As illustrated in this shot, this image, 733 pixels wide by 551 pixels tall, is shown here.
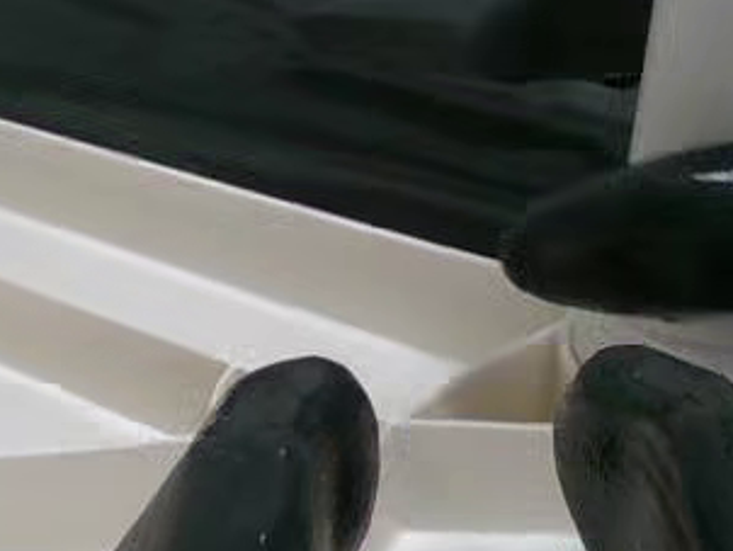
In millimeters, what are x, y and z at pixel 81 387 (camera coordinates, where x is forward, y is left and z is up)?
(236, 68, -27)

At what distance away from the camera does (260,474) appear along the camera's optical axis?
0.231 ft

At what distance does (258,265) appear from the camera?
0.777 ft

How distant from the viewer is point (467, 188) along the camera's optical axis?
0.963ft

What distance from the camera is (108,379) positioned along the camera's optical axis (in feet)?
0.772

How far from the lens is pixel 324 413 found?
0.085m

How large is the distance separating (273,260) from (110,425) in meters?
0.053

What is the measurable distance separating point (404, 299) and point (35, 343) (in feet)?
0.307

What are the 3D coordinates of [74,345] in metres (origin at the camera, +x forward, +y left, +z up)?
(0.242, 0.072, -0.017)

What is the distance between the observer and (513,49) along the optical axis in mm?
220

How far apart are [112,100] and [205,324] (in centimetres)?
15.5

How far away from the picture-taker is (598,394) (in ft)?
0.288

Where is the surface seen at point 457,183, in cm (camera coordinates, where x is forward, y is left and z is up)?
(29.6, -2.8, 2.7)

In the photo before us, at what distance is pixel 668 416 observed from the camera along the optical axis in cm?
7.5

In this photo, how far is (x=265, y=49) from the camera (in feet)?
1.288
